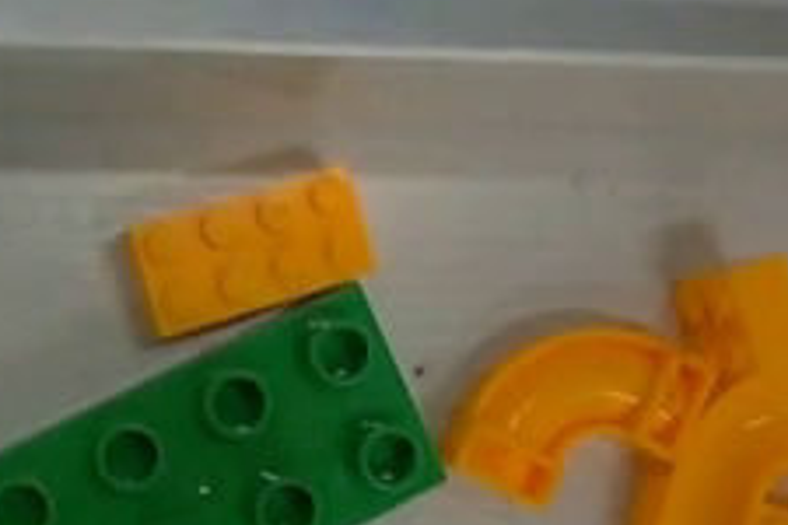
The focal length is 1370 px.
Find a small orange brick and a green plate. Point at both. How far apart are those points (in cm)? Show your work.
Small orange brick: at (243, 250), depth ≈ 18.6 cm
Green plate: at (197, 477), depth ≈ 18.4 cm
Difference across the image ≈ 3.1 cm
Depth difference = 18.6 − 18.4 = 0.2 cm
Straight-line distance = √(difference across the image² + depth difference²) = √(3.1² + 0.2²) = 3.1 cm
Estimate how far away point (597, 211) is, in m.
0.21
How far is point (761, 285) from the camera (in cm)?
19.9
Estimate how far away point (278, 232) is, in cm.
18.7
